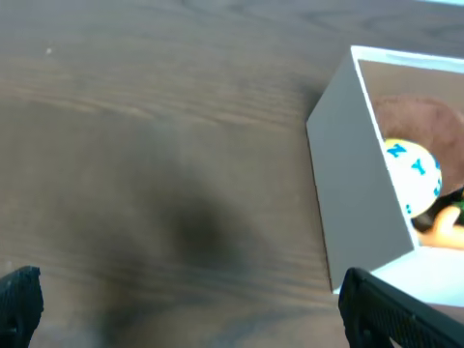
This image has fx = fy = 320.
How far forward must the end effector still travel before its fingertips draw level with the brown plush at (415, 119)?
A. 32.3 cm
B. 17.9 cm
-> B. 17.9 cm
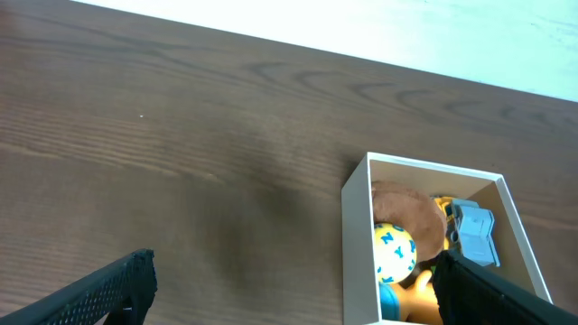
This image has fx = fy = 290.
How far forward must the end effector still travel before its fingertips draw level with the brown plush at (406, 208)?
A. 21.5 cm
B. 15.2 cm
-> A. 21.5 cm
